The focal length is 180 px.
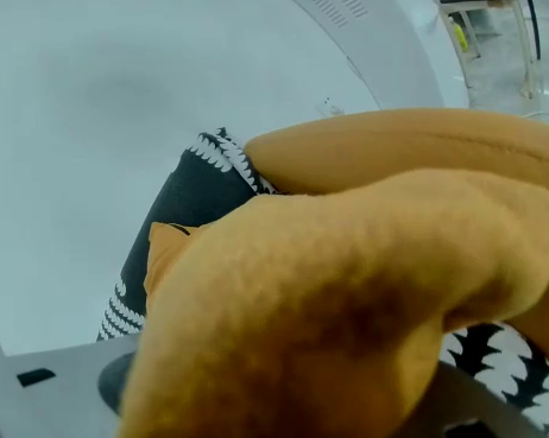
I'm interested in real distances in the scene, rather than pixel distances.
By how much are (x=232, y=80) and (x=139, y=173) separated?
13.43 inches

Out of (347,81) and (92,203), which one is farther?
(347,81)

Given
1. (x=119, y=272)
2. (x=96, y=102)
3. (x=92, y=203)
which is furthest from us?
(x=119, y=272)

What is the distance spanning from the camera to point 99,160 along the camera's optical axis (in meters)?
0.309

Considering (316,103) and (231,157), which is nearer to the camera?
(231,157)

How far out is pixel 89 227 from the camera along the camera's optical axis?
0.333 m

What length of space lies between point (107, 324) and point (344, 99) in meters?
1.113

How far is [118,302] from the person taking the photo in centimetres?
36.9

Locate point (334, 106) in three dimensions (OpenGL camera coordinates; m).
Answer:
(0.208, 0.372, -0.551)

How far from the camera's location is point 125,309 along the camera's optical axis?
1.214ft

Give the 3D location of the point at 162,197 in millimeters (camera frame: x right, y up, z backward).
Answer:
(-273, 58, -386)

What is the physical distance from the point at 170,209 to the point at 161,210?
0.029 metres

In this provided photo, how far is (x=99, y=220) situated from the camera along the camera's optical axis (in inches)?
13.51

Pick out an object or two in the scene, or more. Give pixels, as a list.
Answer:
- plush fabric [335, 325]

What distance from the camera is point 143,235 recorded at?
15.15 inches

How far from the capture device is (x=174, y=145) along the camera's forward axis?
1.279ft

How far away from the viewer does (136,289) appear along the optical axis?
1.226 ft

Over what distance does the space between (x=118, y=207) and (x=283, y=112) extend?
0.528 metres
